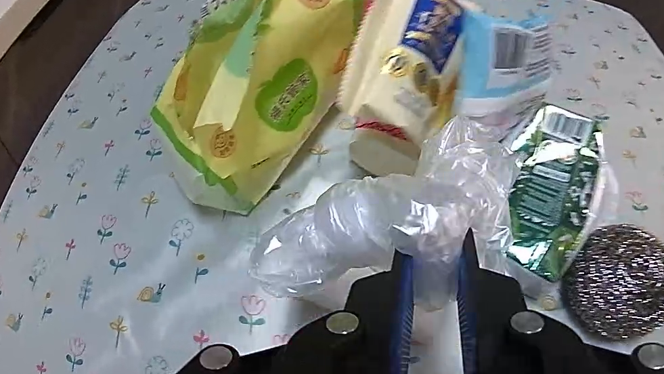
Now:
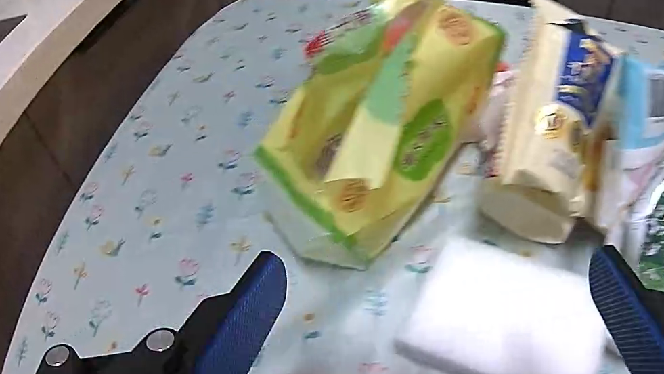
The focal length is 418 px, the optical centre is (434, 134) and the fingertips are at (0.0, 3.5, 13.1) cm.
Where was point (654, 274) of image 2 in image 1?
[506, 213]
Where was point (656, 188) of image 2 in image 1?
[518, 136]
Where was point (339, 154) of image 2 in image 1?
[202, 106]
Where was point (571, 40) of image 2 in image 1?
out of view
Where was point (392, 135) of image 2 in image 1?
[243, 86]
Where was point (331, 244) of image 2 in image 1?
[209, 187]
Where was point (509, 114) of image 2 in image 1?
[354, 60]
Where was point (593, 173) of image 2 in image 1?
[445, 118]
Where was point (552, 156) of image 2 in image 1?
[397, 93]
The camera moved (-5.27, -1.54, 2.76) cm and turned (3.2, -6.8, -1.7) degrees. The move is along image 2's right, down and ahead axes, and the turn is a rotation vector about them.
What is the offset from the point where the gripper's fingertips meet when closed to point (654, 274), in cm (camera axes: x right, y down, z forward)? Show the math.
In image 1: (506, 213)
Lens distortion: too large to triangulate
Estimated depth ≈ 19.1 cm
Right of the camera ≈ 11.7 cm
Down from the camera ≈ 7.4 cm
Offset = (right, down, depth) − fingertips = (11.7, 7.4, 19.1) − (0.0, 3.5, 13.1) = (11.7, 3.9, 6.0) cm
Is that point where the fingertips would close? no
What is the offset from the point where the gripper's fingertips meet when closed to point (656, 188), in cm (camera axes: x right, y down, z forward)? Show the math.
In image 1: (518, 136)
Lens distortion: too large to triangulate
Estimated depth ≈ 23.0 cm
Right of the camera ≈ 13.6 cm
Down from the camera ≈ 3.3 cm
Offset = (right, down, depth) − fingertips = (13.6, 3.3, 23.0) − (0.0, 3.5, 13.1) = (13.6, -0.2, 9.9) cm
Is that point where the fingertips would close? no
